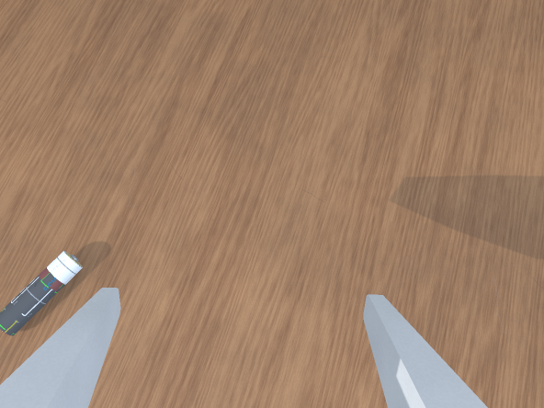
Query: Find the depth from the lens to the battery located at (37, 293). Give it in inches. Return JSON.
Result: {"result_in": 9.1}
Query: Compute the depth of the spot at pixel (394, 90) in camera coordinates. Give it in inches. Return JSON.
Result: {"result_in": 11.8}
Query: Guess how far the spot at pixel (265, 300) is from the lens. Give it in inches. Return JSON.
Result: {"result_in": 9.7}
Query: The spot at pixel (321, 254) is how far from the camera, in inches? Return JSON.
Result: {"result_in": 10.1}
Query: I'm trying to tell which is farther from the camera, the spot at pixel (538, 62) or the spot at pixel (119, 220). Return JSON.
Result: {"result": "spot at pixel (538, 62)"}
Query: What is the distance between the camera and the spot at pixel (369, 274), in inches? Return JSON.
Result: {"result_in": 10.0}
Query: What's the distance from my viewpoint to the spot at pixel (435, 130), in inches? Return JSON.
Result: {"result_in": 11.4}
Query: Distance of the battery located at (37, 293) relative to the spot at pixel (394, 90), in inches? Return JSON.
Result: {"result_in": 10.0}
